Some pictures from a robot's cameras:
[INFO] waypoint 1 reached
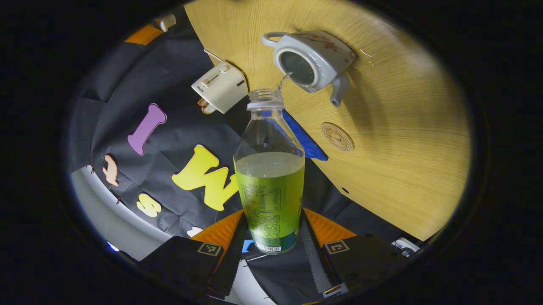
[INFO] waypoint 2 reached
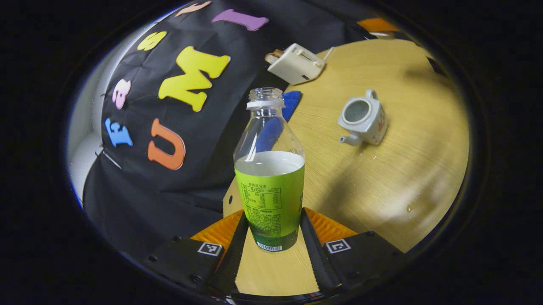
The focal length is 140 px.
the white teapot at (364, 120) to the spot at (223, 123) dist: 59.5 centimeters
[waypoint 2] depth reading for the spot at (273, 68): 41.8 centimeters
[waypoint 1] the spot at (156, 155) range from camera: 53.6 centimeters
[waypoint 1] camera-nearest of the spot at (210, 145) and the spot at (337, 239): The spot at (337, 239)
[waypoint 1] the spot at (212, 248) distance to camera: 6.0 centimeters
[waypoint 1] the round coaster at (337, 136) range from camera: 29.5 centimeters
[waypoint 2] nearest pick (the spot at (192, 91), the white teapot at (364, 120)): The white teapot at (364, 120)
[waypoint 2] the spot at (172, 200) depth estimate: 69.3 centimeters
